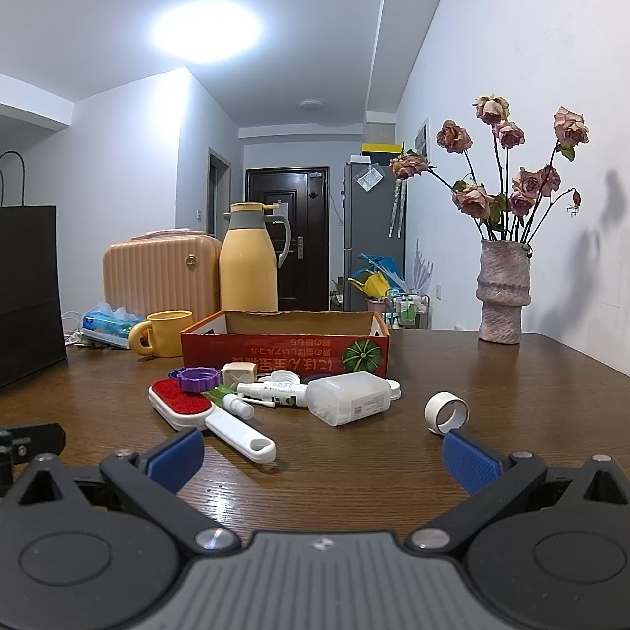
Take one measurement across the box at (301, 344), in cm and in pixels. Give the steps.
True span: about 32.5 cm
Opposite edges: (181, 344), (389, 344)
Apparent span = 389 - 181 = 208 px
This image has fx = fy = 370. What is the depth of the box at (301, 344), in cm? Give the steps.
Depth = focal length * true span / apparent span = 370 * 32.5 / 208 = 57.8 cm
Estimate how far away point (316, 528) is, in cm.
24.8
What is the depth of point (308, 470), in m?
0.33
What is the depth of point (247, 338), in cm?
54.9
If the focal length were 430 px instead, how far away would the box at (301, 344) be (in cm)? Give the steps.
Depth = focal length * true span / apparent span = 430 * 32.5 / 208 = 67.2 cm
